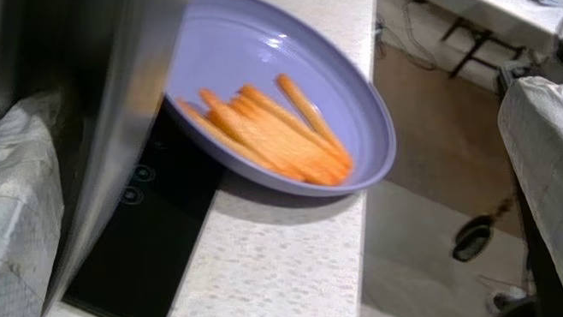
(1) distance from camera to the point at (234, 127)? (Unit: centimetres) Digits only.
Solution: 35.7
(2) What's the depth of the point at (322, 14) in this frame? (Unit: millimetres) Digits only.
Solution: 566
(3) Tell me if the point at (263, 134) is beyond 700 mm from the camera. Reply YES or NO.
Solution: NO
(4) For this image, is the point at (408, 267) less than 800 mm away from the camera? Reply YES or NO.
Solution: NO
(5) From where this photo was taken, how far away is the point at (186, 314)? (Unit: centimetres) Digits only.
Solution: 27.1
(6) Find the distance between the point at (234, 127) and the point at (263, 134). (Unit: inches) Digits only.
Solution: 0.9
